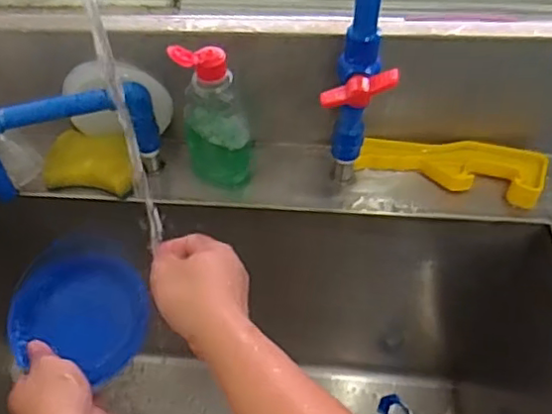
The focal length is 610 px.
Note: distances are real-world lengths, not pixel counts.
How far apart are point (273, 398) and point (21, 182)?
0.40 meters

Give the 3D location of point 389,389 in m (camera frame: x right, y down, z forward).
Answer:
(0.161, 0.267, 0.916)

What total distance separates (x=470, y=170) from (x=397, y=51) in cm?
14.0

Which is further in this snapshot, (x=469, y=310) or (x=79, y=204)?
(x=469, y=310)

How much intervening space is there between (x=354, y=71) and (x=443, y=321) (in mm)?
535

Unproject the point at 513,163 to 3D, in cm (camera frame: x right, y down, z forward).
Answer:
(23.0, -4.3, 63.2)

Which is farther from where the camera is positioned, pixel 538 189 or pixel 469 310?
pixel 469 310

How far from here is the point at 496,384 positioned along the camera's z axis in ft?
2.85

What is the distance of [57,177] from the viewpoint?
0.62m

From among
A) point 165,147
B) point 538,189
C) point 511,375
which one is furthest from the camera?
point 511,375

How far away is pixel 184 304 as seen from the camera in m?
0.45

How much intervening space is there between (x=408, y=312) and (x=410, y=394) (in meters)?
0.12

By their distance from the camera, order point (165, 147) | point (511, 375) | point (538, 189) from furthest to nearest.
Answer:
point (511, 375) > point (165, 147) > point (538, 189)

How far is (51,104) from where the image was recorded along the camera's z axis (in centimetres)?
54.9

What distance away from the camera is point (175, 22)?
1.883 ft

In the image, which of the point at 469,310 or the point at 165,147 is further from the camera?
the point at 469,310

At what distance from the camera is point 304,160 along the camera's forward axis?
0.67 metres

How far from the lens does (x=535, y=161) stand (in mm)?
640

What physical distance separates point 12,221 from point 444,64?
512 mm

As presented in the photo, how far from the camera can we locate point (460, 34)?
0.56 m

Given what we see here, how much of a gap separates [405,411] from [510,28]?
1.828 ft

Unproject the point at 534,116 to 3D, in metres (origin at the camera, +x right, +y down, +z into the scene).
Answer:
(0.260, -0.093, 0.656)

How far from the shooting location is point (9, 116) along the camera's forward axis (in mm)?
543
